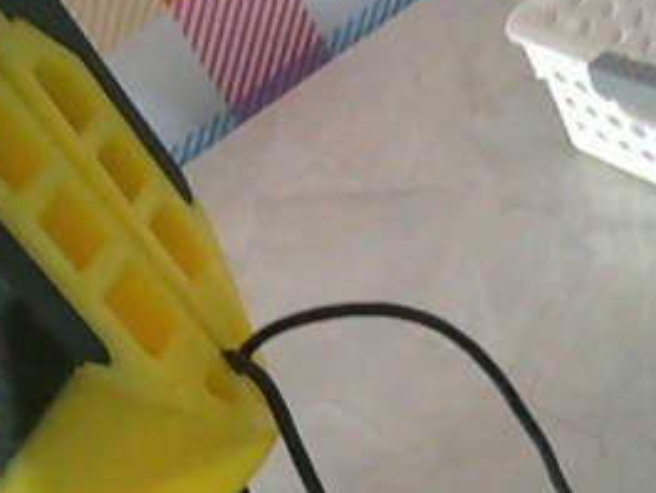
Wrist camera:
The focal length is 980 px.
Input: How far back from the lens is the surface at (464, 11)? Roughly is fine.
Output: Its depth is about 64 centimeters.
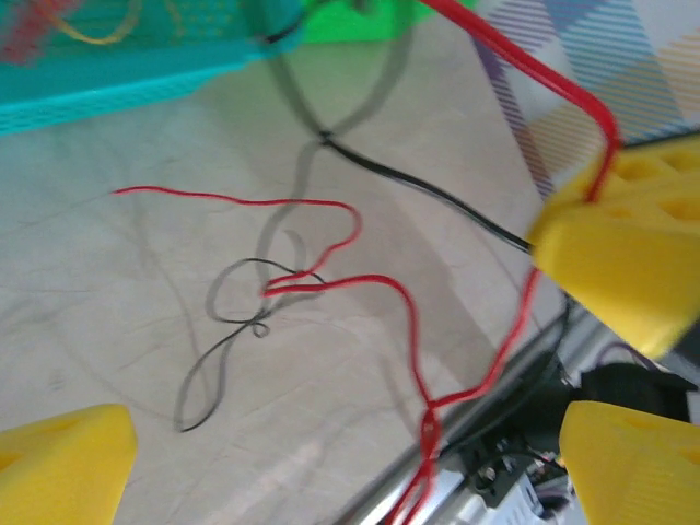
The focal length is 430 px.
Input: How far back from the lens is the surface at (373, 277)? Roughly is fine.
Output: Its depth is about 39 centimeters.
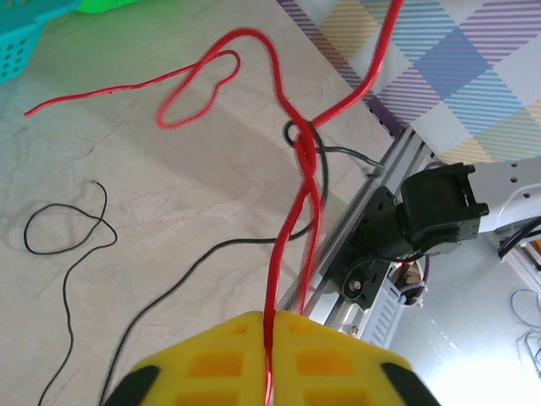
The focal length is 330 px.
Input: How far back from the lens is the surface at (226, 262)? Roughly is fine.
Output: Its depth is about 34 centimeters.
